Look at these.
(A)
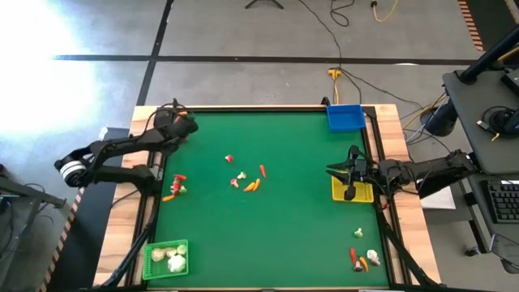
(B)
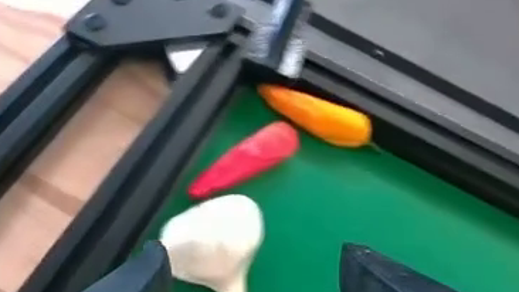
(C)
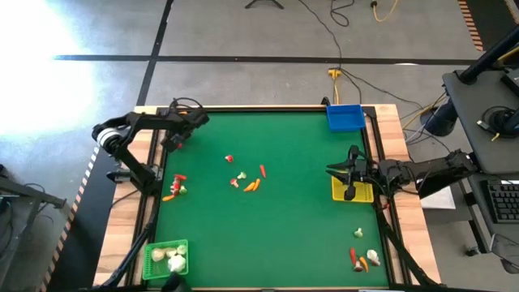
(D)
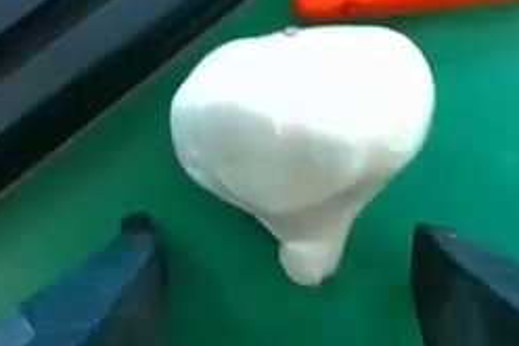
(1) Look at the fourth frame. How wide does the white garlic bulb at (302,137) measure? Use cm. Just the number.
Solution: 3.6
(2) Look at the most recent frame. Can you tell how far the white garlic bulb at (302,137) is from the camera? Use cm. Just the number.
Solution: 9.2
